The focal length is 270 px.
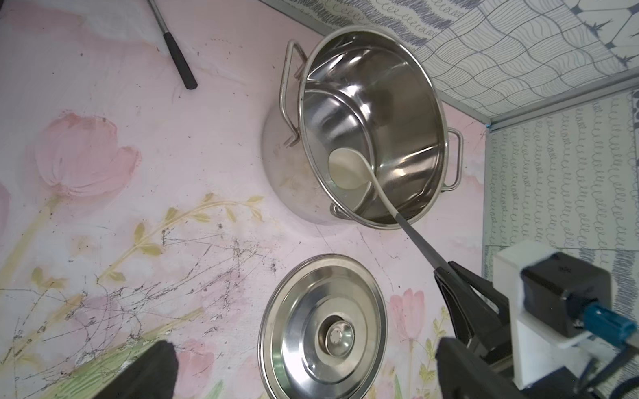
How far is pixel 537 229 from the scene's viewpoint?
2.358 feet

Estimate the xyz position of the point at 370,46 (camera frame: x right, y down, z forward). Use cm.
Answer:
(7.6, -21.7, 41.8)

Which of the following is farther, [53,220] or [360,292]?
[360,292]

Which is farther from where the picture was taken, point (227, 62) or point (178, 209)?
point (227, 62)

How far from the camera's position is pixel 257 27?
48.4 cm

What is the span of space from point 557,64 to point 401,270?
0.535m

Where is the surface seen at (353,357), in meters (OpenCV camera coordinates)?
(0.060, 0.270, 0.503)

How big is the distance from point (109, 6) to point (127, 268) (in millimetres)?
346

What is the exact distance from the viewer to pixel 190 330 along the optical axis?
38.6 cm

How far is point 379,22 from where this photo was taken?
55.8 cm

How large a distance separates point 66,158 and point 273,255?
0.309m

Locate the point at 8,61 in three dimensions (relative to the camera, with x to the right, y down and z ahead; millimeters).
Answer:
(-381, -159, 314)

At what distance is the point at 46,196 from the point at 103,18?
0.241m

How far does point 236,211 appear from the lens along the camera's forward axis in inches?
17.13

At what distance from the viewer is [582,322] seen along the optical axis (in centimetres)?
15.2

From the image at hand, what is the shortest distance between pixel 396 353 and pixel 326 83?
52.5cm

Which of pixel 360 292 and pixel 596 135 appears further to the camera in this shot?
pixel 596 135

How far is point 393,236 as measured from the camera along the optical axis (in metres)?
0.597

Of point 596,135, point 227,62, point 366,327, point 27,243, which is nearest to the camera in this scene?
point 27,243

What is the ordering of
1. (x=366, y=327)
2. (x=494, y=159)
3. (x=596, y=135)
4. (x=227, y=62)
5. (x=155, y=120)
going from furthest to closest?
(x=494, y=159), (x=596, y=135), (x=366, y=327), (x=227, y=62), (x=155, y=120)

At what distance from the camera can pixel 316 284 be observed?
1.601 ft

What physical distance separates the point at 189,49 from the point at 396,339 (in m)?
0.632

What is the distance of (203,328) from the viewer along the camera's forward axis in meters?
0.396
